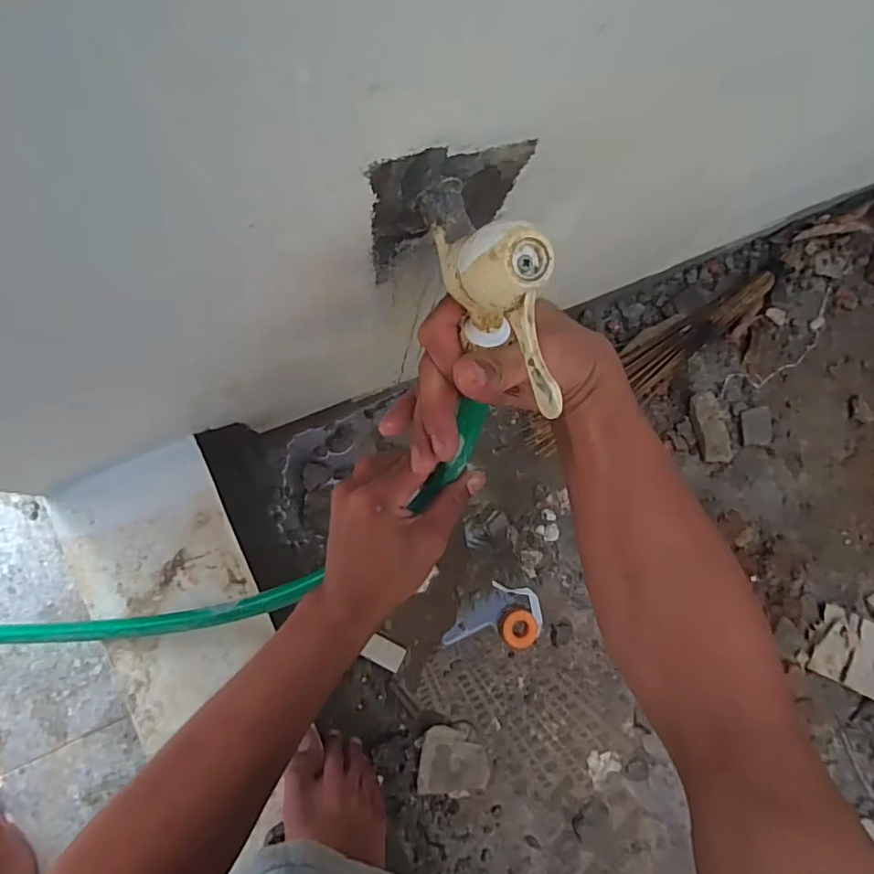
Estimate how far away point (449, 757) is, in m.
0.774
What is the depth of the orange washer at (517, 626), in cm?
82.1
